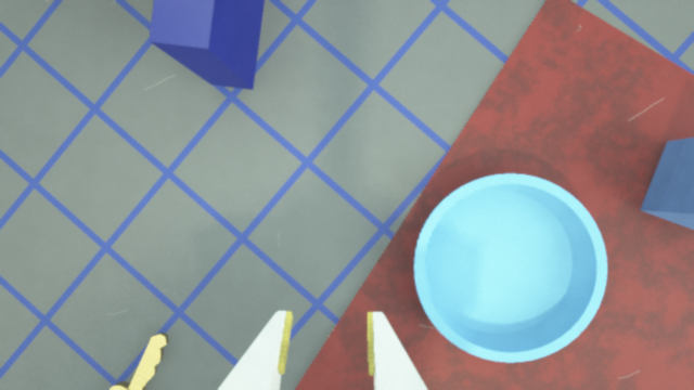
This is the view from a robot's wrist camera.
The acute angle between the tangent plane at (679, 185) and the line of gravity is 0°.
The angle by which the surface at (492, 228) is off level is 0°.
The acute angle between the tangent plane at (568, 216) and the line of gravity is 14°.
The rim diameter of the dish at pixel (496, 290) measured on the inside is 0.07m.
